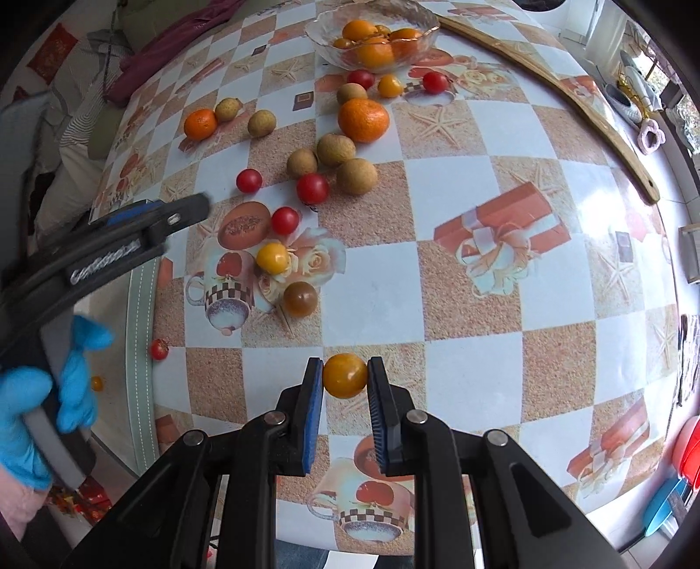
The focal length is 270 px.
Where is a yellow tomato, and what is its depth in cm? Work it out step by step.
Location: (344, 370)
Opposite edges: (344, 353), (344, 398)
Apparent span = 398 − 353 = 45 px
True span ≈ 2.0 cm
Depth = focal length × true span / apparent span = 270 × 2.0 / 45 = 12.0 cm
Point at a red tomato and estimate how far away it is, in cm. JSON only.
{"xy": [312, 186], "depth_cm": 16.7}
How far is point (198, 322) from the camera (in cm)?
20.4
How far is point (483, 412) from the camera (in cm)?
14.3
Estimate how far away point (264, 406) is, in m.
0.181
